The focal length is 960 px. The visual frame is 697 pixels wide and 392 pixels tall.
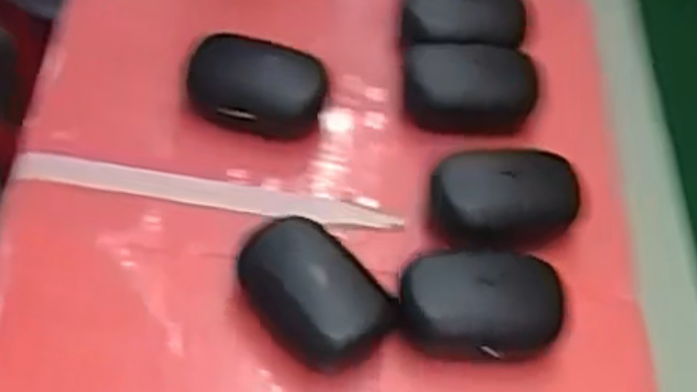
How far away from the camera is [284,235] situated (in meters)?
0.484

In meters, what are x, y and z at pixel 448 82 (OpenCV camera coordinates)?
(0.061, -0.068, 0.597)

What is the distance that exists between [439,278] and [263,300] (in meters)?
0.088

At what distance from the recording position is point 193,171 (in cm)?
55.3

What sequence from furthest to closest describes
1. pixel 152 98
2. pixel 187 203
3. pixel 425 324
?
1. pixel 152 98
2. pixel 187 203
3. pixel 425 324

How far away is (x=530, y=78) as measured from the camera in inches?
23.27

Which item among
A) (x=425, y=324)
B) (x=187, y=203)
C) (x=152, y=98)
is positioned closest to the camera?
(x=425, y=324)

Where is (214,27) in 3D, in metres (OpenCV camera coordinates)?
(-0.083, -0.102, 0.604)

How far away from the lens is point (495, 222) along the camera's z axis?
53.4 centimetres

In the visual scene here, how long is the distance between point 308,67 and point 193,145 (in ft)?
0.284

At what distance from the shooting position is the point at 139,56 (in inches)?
24.75

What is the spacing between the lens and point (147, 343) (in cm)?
47.5

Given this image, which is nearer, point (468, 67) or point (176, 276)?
point (176, 276)

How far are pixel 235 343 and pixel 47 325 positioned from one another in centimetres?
9.5

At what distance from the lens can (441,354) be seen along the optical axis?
0.478 m

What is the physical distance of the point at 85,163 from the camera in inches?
21.44

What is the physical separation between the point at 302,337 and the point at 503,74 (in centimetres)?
22.6

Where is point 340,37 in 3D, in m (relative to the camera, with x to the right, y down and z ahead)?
(-0.006, -0.103, 0.649)

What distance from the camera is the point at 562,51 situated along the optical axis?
0.647m

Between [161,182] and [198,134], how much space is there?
4.3 centimetres

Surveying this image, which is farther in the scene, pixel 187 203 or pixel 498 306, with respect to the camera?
pixel 187 203

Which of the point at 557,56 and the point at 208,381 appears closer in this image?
the point at 208,381

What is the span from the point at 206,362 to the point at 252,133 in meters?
0.158
